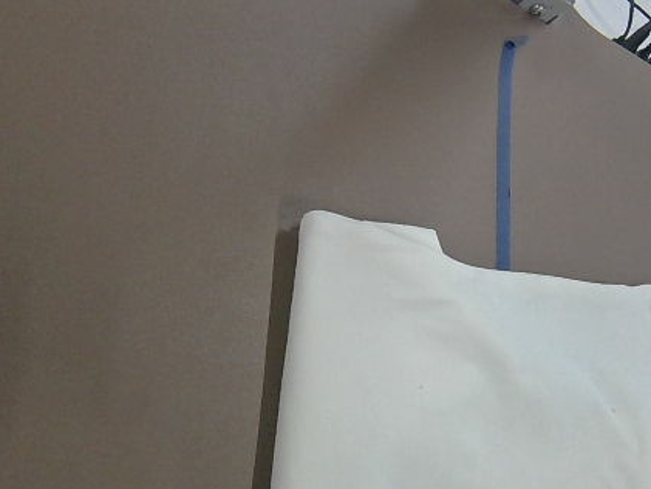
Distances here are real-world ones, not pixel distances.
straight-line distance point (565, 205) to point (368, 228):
6.0 inches
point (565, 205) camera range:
16.6 inches
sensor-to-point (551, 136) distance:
17.1 inches
